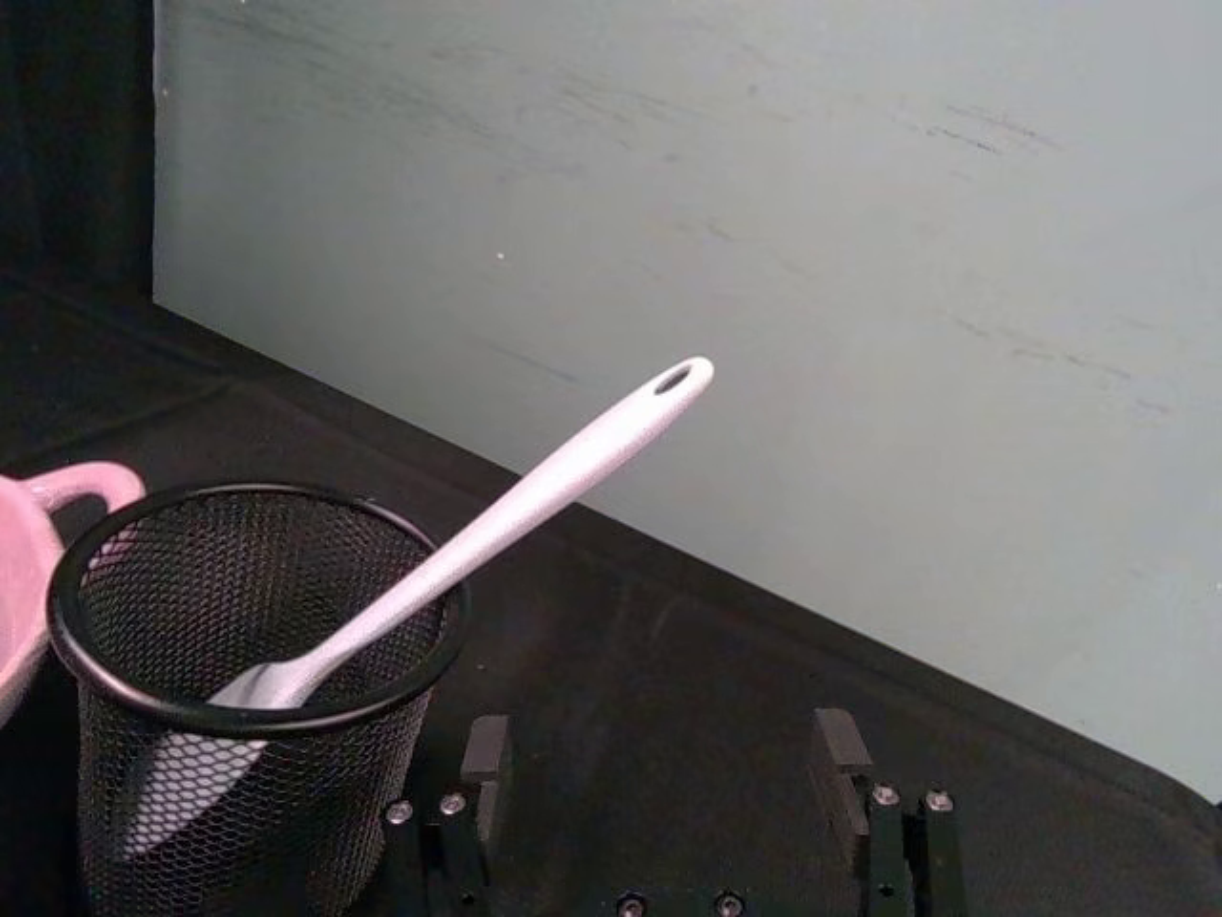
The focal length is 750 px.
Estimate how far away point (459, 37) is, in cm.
67.1
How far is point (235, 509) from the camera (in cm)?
20.9
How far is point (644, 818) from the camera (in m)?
0.285
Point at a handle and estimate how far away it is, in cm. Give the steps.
Position in the image: (524, 505)
Edges: (315, 670), (709, 363)
Apparent span = √((709 − 315)² + (670 − 363)²) = 499 px
True span ≈ 11.3 cm
Depth = focal length × true span / apparent span = 750 × 11.3 / 499 = 17.0 cm
